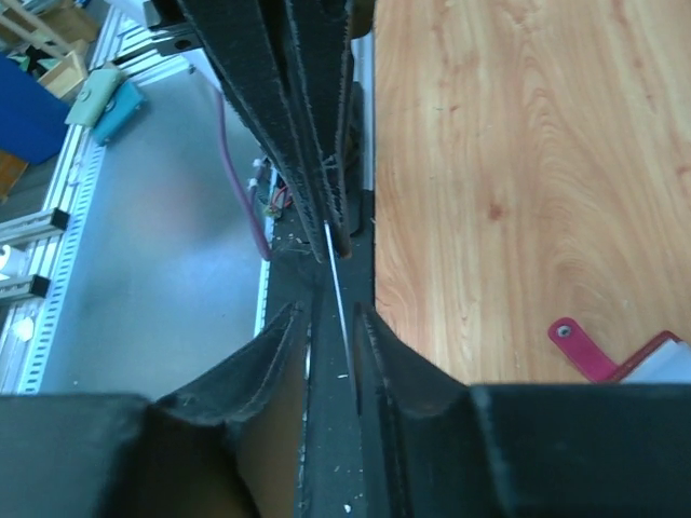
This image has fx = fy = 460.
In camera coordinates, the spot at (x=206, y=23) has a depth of 10.9 cm.
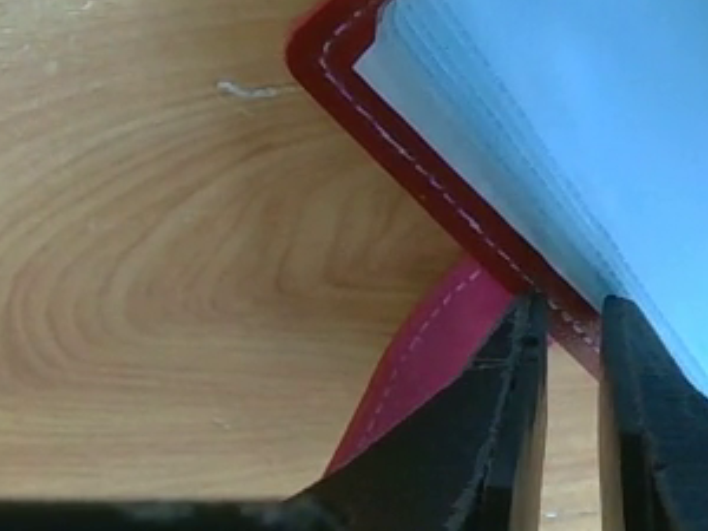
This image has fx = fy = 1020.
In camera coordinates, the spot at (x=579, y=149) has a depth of 13.2 cm.
